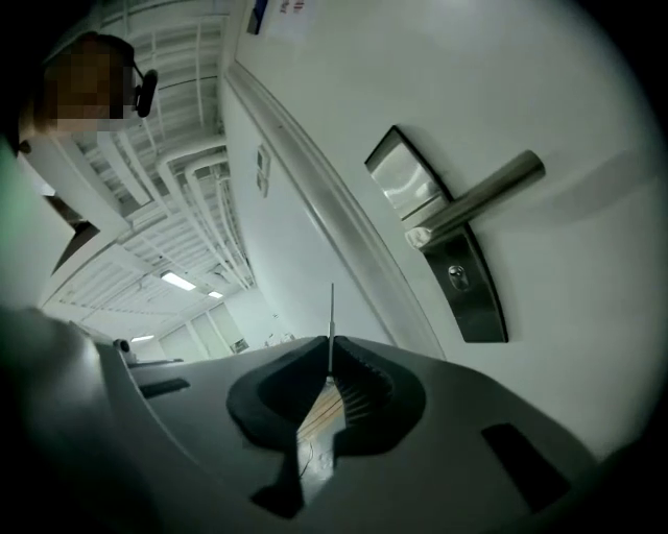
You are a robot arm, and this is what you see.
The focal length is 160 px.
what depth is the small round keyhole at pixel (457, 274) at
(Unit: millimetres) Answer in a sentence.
That's 178 millimeters.

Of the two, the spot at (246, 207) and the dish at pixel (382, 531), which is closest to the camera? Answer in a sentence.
I can't find the dish in this picture.

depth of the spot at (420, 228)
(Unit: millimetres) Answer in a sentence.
It's roughly 192 millimeters from the lens.

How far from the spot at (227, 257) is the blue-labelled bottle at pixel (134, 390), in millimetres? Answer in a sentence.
No blue-labelled bottle in view, so I can't say.

